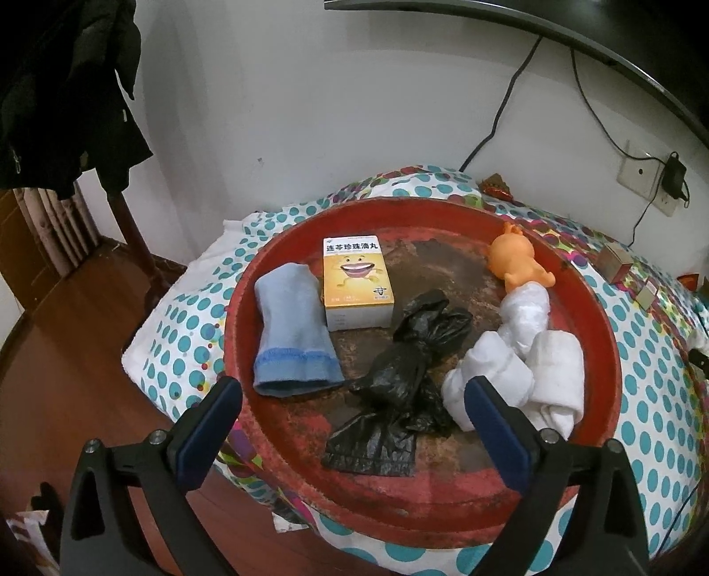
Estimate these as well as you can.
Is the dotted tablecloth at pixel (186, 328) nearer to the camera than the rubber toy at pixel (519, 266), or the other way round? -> The rubber toy
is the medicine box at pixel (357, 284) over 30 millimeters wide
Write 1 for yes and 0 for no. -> 1
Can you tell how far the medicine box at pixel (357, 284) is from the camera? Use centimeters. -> Roughly 20.7 centimeters
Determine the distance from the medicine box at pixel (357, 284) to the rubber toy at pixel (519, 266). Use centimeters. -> Roughly 14.4 centimeters
